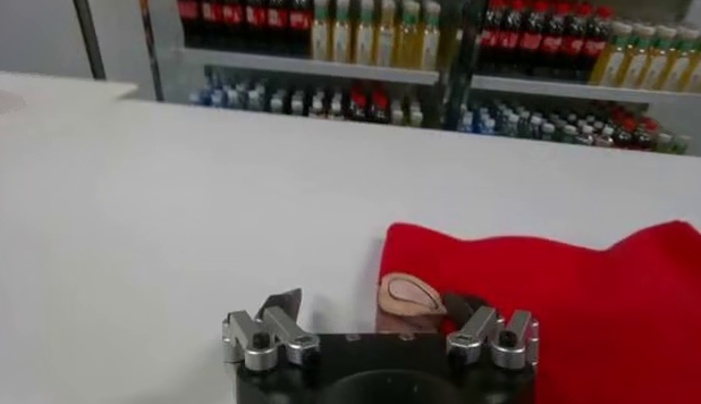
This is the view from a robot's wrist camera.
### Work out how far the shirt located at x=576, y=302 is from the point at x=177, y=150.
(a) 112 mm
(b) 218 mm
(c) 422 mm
(c)

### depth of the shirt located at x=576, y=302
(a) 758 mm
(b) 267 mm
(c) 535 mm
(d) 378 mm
(b)

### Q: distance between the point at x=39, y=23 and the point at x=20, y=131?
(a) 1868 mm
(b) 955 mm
(a)

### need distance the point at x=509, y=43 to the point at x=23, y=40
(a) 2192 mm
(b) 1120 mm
(a)

